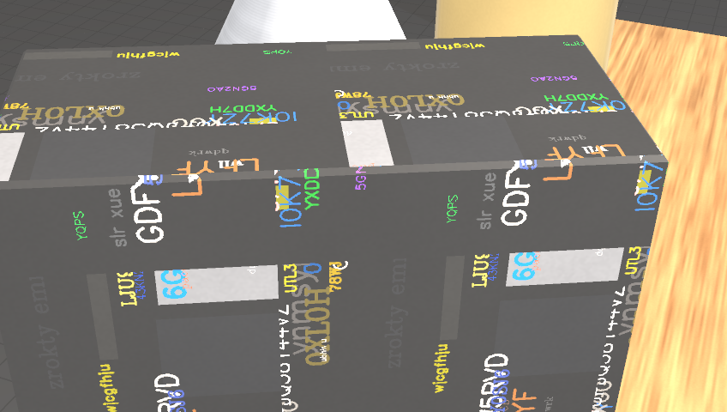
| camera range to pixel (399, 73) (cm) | 16.5 |
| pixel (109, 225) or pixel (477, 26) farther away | pixel (477, 26) |
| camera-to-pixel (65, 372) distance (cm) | 15.3 |
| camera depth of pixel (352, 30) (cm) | 20.5 |
